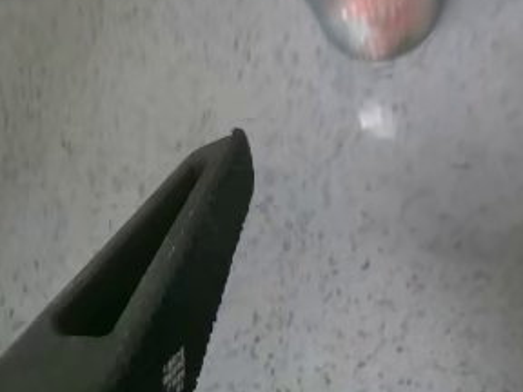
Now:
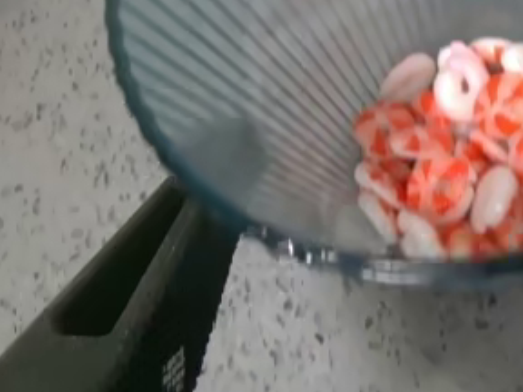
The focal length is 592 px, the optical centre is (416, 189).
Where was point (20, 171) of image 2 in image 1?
[129, 42]
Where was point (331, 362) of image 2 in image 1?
[317, 104]
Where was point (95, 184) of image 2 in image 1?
[175, 43]
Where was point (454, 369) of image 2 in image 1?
[378, 96]
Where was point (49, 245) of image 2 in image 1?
[154, 76]
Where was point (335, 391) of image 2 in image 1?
[321, 116]
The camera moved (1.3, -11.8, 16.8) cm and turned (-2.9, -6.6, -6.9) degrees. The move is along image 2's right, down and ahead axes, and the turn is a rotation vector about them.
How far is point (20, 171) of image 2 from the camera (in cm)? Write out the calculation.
Same point in image 1: (129, 42)
Lens distortion: small
Without the rotation = (129, 42) rotated by (2.9, 6.6, 6.9) degrees = (226, -11)
Parallax in x = 226 − 20 = 206 px
Pixels from centre = 226 − 416 = -190 px
Depth = (focal length × move right − pixels from centre × move ahead) / parallax = (592 × 1.3 − (-190) × 16.8) / 206 = (769.6 − (-3192)) / 206 = 3961.6 / 206 = 19.2 cm
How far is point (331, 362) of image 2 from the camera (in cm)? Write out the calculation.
Same point in image 1: (317, 104)
Lens distortion: small
Without the rotation = (317, 104) rotated by (2.9, 6.6, 6.9) degrees = (398, 67)
Parallax in y = 67 − 362 = -295 px
Pixels from centre = 67 − 189 = -122 px
Depth = (focal length × move down − pixels from centre × move ahead) / parallax = (592 × (-11.8) − (-122) × 16.8) / (-295) = (-6985.6 − (-2049.6)) / (-295) = -4936 / (-295) = 16.7 cm
